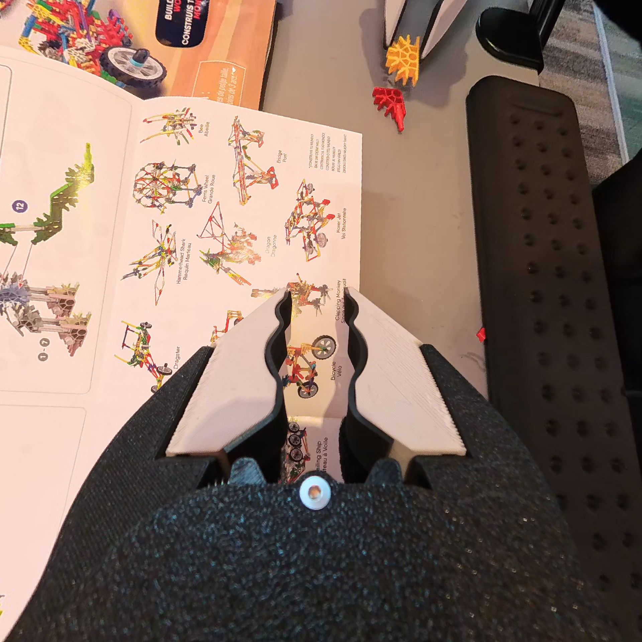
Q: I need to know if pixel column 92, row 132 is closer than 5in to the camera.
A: Nope
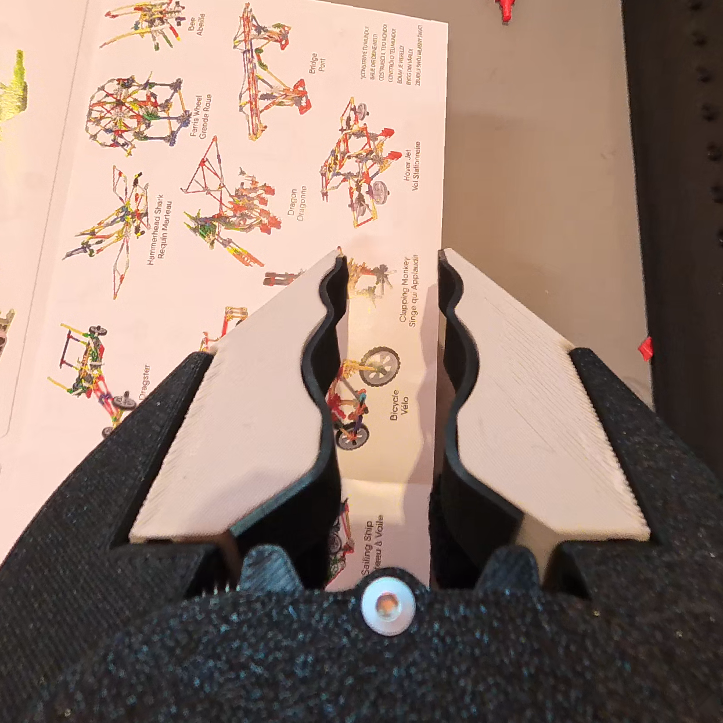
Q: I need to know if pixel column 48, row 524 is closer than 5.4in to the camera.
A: Yep
